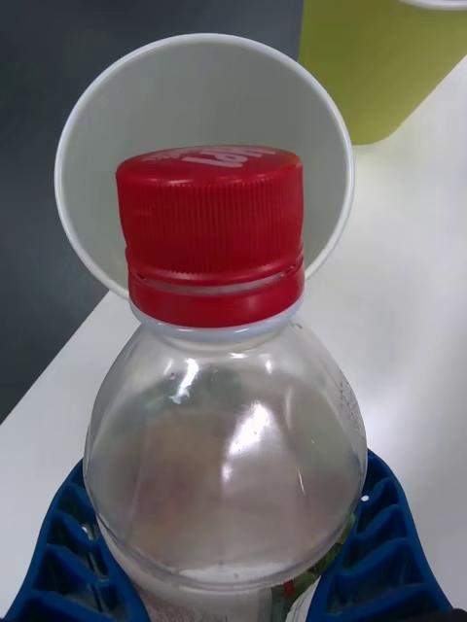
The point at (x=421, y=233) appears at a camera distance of 0.50 meters.
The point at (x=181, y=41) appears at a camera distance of 0.28 meters.
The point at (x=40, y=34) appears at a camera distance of 1.32 meters.
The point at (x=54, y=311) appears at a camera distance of 1.21 meters.
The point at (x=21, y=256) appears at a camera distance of 1.23 meters.
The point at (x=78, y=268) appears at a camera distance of 1.22 meters.
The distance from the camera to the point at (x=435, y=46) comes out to 0.32 meters.
